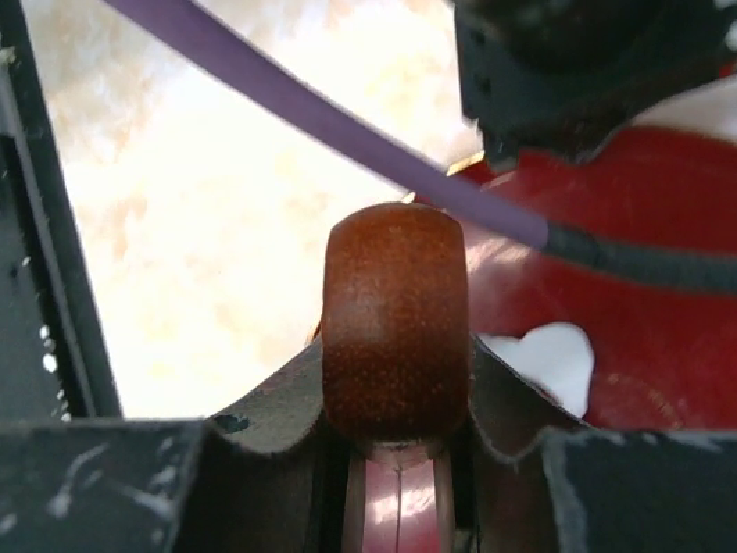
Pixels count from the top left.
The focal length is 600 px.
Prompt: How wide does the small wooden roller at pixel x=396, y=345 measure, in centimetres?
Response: Looks like 1.8 centimetres.

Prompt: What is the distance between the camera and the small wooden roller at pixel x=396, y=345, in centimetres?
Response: About 7.2 centimetres.

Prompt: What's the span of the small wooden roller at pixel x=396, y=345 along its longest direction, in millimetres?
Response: My estimate is 30 millimetres.

